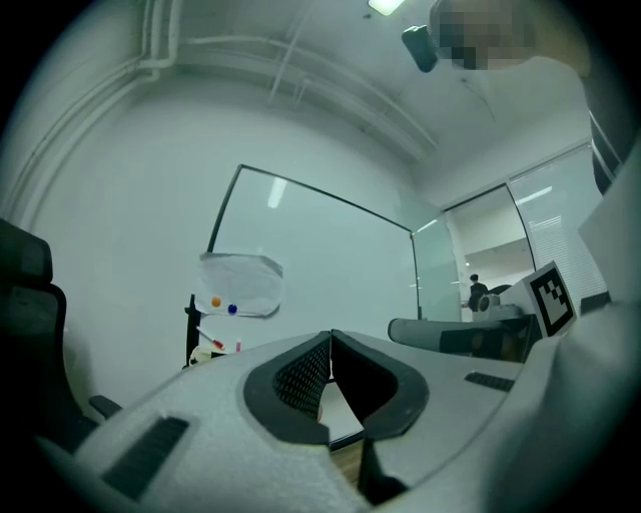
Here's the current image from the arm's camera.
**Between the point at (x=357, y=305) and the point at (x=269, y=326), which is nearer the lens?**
The point at (x=269, y=326).

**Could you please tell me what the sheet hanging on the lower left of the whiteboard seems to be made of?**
Paper, it seems

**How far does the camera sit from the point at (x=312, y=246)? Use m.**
Approx. 0.653 m.

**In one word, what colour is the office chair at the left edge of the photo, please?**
Black

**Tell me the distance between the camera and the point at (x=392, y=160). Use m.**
Approx. 2.009 m.

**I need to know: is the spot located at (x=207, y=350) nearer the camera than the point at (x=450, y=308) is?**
Yes.

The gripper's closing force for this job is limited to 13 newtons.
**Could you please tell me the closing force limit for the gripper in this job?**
The gripper's closing force is limited to 13 newtons.

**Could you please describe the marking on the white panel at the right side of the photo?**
A blocky black-and-white square marker

